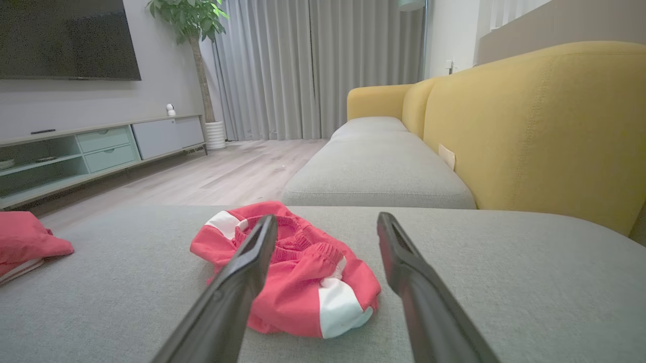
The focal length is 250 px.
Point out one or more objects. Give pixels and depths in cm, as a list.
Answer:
- garment (303,283): 21.8 cm
- low TV cabinet (101,145): 189.1 cm

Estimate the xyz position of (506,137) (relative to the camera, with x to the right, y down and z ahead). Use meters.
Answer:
(0.422, -0.147, 0.559)

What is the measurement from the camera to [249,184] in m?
1.903

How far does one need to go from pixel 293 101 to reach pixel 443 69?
2208 mm

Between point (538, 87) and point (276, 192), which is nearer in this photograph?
point (538, 87)

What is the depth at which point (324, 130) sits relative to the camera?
3890mm

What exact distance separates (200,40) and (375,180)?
12.165 feet

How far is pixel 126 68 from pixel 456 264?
319.6 cm

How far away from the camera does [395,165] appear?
31.65 inches

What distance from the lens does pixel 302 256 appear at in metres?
0.282

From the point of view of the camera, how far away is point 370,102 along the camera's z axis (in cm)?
276.4

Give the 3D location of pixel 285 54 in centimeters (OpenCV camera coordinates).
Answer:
(-54.5, -212.1, 355.0)

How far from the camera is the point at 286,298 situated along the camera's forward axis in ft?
0.666

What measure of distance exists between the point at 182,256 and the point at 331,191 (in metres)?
0.431

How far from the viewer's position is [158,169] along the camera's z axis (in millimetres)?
2612

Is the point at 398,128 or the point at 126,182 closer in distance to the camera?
the point at 398,128

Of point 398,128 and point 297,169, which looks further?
point 297,169

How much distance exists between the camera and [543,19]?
0.880m
